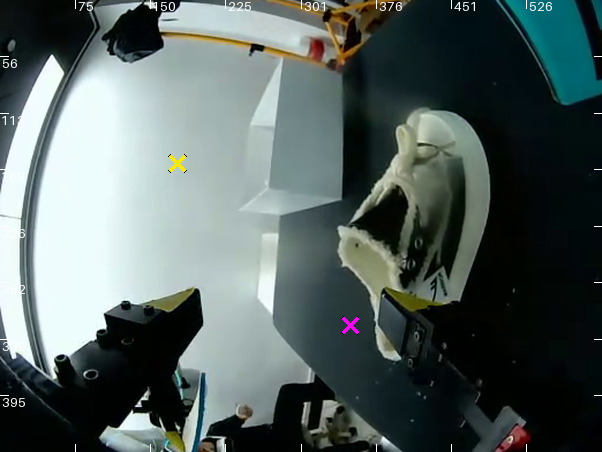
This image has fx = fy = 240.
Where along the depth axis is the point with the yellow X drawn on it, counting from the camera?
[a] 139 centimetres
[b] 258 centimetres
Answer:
[a] 139 centimetres
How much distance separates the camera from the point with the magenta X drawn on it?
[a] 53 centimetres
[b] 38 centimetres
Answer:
[b] 38 centimetres
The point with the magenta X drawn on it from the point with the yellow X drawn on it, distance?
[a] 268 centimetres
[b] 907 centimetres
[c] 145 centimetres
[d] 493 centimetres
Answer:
[c] 145 centimetres
